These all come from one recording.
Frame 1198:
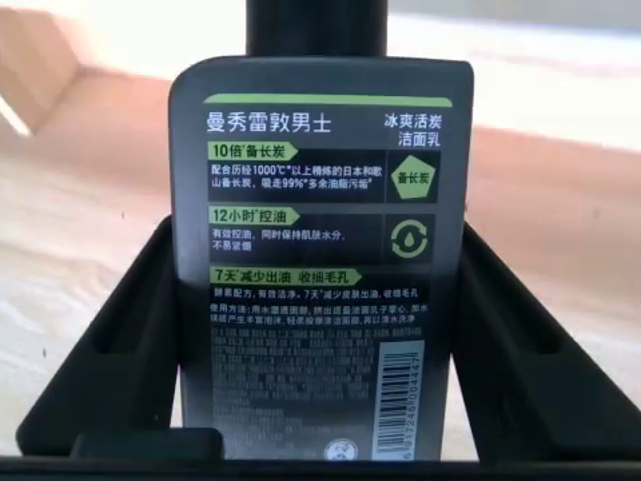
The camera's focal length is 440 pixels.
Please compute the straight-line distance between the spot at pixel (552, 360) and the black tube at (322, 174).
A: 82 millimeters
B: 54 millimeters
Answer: B
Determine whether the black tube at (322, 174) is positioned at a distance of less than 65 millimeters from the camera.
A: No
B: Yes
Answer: A
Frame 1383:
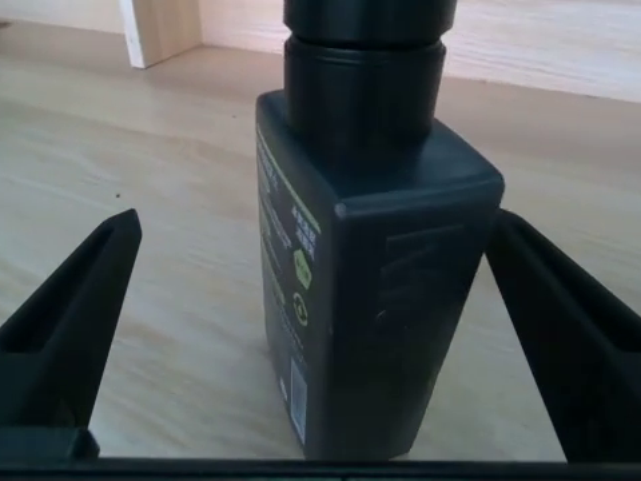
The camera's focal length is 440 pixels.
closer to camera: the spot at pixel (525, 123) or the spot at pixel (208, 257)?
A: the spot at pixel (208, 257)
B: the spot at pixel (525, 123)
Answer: A
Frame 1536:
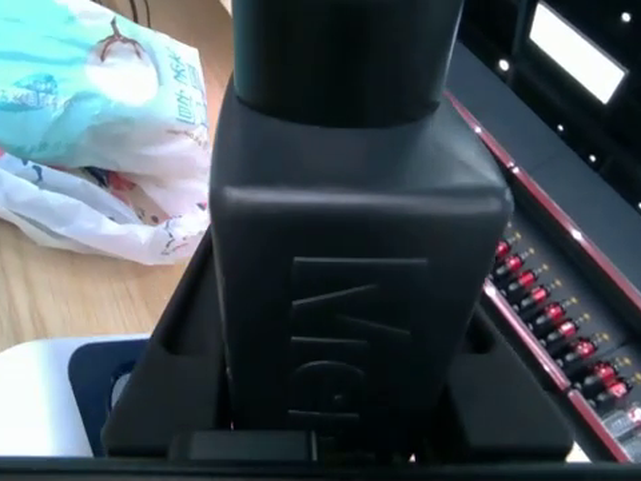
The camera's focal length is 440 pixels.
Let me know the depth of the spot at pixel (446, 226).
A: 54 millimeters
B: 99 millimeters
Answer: A
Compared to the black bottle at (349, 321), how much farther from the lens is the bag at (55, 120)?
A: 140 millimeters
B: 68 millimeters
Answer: A
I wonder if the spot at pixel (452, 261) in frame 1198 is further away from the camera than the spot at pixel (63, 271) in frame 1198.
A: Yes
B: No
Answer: B
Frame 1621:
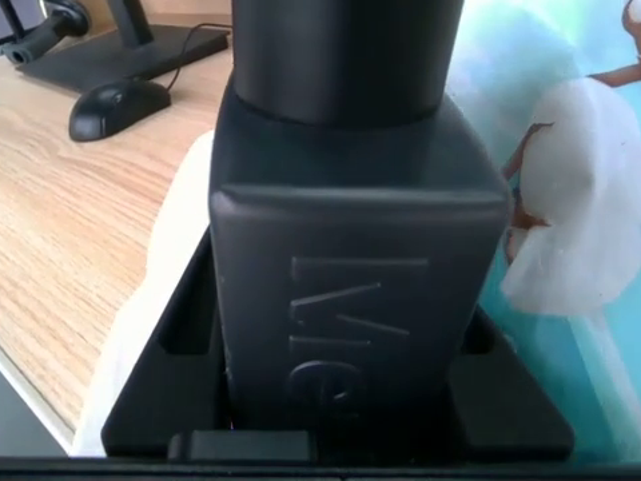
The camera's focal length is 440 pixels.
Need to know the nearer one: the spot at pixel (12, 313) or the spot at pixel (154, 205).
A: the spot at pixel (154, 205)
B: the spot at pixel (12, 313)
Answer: B
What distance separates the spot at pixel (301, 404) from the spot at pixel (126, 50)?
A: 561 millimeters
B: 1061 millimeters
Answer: A
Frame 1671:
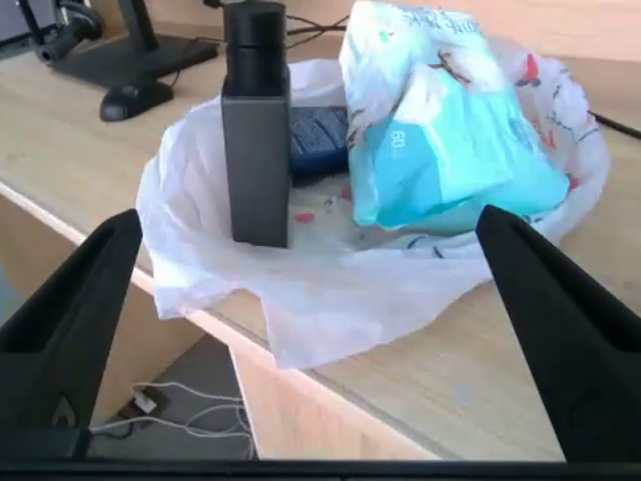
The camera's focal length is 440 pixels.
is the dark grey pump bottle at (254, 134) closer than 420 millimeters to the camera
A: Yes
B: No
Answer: A
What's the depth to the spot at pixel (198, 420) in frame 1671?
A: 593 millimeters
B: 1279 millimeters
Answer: B
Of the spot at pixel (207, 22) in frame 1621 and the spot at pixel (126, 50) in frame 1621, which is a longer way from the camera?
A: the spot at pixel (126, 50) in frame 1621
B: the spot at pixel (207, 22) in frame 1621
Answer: B
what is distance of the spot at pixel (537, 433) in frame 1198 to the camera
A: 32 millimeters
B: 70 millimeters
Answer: B
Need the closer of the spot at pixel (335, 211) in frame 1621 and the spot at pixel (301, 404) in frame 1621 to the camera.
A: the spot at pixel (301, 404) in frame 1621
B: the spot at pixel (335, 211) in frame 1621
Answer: B
